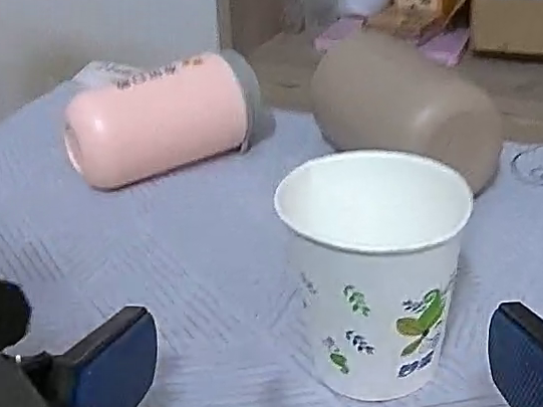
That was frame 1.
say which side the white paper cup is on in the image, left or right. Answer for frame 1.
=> right
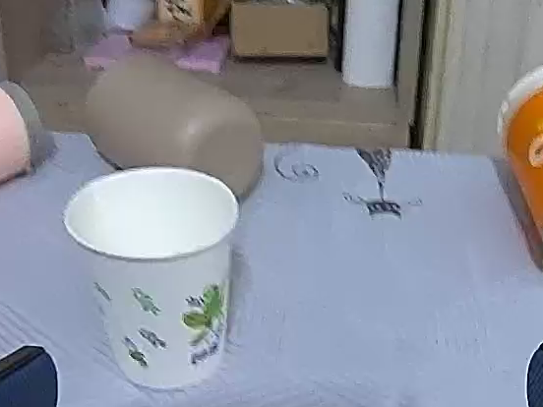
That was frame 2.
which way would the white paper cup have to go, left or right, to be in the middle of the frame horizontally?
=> right
